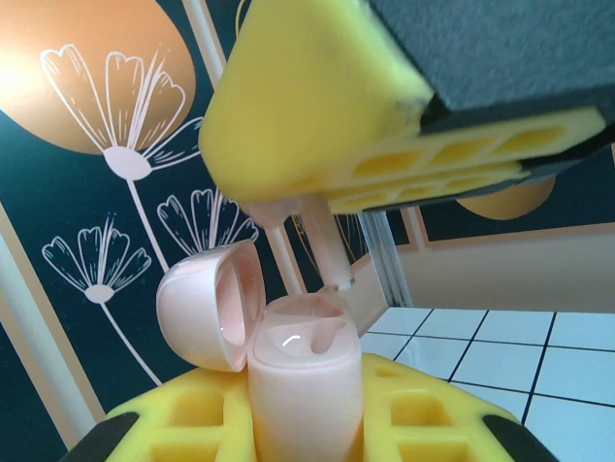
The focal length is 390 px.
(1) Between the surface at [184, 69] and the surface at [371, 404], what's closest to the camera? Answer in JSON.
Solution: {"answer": "surface at [371, 404]"}
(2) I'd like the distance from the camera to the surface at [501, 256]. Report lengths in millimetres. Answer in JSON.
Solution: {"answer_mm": 687}
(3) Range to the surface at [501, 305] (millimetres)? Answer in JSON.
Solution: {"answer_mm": 711}
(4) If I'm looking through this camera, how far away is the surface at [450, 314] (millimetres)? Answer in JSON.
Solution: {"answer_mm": 684}
